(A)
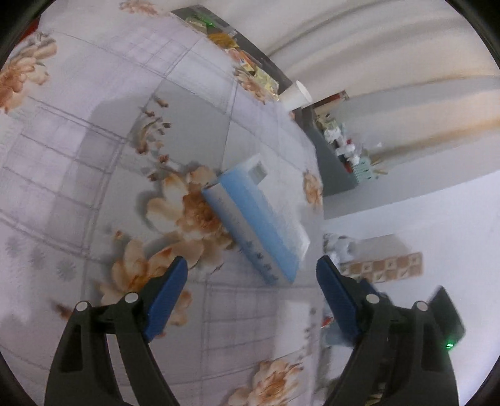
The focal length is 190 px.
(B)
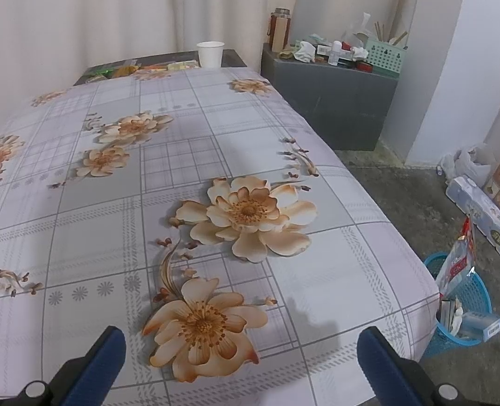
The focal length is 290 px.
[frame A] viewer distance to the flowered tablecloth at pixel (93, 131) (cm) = 13.0
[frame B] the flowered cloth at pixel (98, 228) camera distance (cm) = 26.8
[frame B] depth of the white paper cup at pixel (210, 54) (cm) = 72.3
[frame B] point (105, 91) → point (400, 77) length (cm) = 128.9
